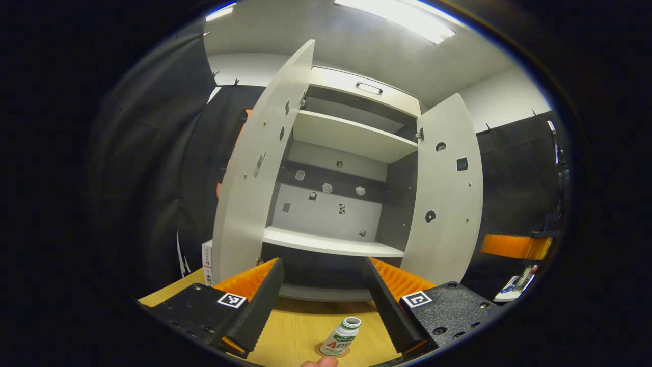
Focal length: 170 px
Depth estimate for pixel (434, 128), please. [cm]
45.8 cm

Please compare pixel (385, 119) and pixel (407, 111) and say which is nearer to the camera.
pixel (407, 111)

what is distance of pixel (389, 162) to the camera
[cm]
78.1 cm

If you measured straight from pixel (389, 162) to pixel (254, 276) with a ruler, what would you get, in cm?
81.1 cm

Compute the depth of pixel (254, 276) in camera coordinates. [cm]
10.3 cm

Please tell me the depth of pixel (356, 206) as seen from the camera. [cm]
75.7 cm

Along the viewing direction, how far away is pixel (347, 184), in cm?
76.2 cm

